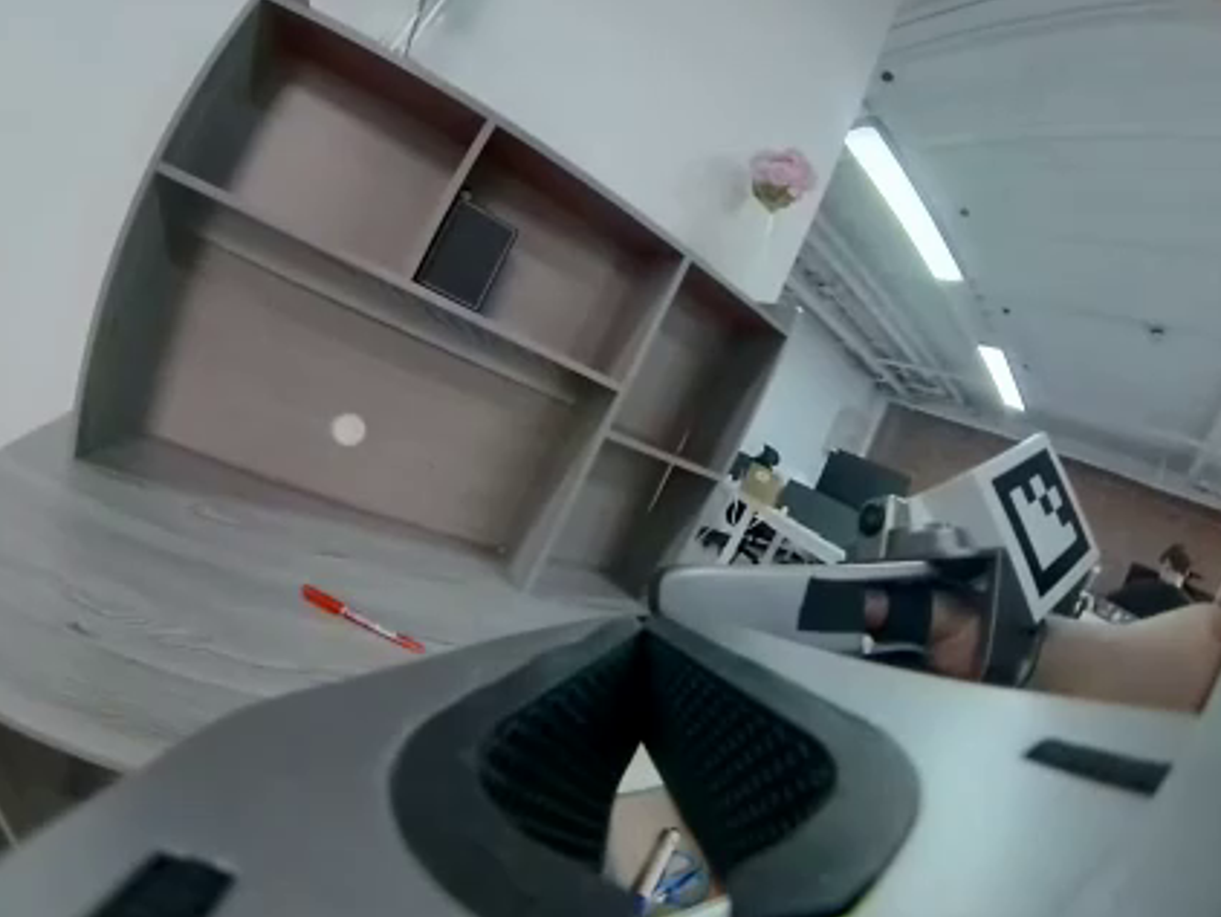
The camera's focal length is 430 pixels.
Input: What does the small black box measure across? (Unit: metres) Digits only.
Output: 0.085
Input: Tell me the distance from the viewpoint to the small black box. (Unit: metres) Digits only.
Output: 0.457
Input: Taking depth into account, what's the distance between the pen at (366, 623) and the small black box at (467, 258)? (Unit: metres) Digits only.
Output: 0.396
